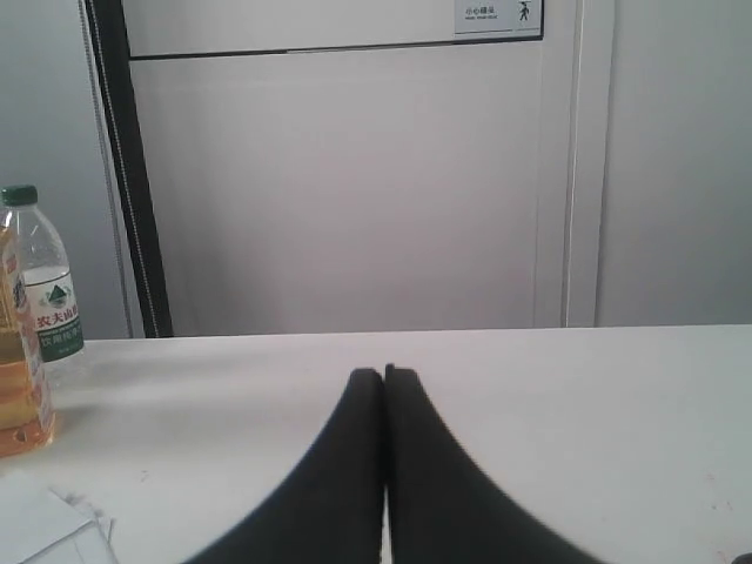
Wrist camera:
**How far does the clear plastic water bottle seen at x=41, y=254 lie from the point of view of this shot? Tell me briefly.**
Around 0.59 meters.

